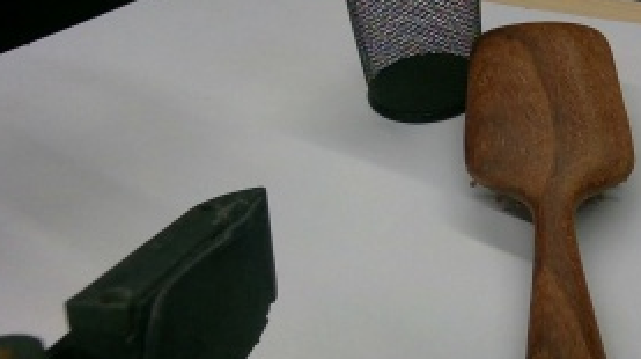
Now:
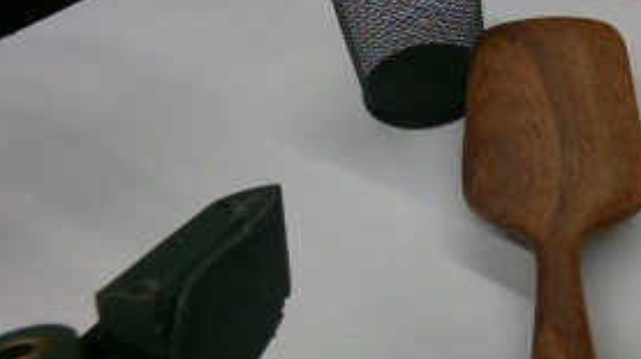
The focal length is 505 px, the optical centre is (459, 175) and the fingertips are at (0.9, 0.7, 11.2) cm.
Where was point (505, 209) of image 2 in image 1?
[504, 174]
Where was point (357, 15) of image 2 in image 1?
[369, 13]
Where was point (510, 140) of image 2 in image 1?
[508, 117]
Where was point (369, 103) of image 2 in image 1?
[373, 99]
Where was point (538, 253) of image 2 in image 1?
[535, 211]
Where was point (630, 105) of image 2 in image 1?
[615, 91]
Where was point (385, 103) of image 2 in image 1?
[390, 99]
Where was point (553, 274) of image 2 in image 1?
[550, 226]
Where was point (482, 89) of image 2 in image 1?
[482, 78]
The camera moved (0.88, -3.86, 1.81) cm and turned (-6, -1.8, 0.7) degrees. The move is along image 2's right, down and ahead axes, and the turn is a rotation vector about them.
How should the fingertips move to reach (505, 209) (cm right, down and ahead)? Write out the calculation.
In image 1: (504, 174)
Lens distortion: small
Without the rotation = (504, 174) rotated by (6, 1.8, -0.7) degrees = (520, 120)
Shift in y = 120 - 209 = -89 px
Pixels from centre = 120 - 175 = -55 px
Depth = (focal length · move down - pixels from centre · move ahead) / shift = (505 · (-3.86) - (-55) · 1.81) / (-89) = (-1949.3 - (-99.55)) / (-89) = -1849.75 / (-89) = 20.8 cm
Right of the camera = (x - centre x) · depth / focal length = (505 - 459) · 20.8 / 505 = 1.9 cm
Down from the camera = (y - centre y) · depth / focal length = (209 - 175) · 20.8 / 505 = 1.4 cm
From the fingertips = (right, down, depth) - fingertips = (1.9, 1.4, 20.8) - (0.9, 0.7, 11.2) = (1.0, 0.7, 9.6) cm
Is that point where the fingertips would close? no
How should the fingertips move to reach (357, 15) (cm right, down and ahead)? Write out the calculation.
In image 1: (369, 13)
Lens distortion: small
Without the rotation = (369, 13) rotated by (6, 1.8, -0.7) degrees = (380, -45)
Shift in y = -45 - 15 = -60 px
Pixels from centre = -45 - 175 = -220 px
Depth = (focal length · move down - pixels from centre · move ahead) / shift = (505 · (-3.86) - (-220) · 1.81) / (-60) = (-1949.3 - (-398.2)) / (-60) = -1551.1 / (-60) = 25.9 cm
Right of the camera = (x - centre x) · depth / focal length = (357 - 459) · 25.9 / 505 = -5.2 cm
Down from the camera = (y - centre y) · depth / focal length = (15 - 175) · 25.9 / 505 = -8.2 cm
From the fingertips = (right, down, depth) - fingertips = (-5.2, -8.2, 25.9) - (0.9, 0.7, 11.2) = (-6.1, -8.9, 14.7) cm
Is that point where the fingertips would close? no
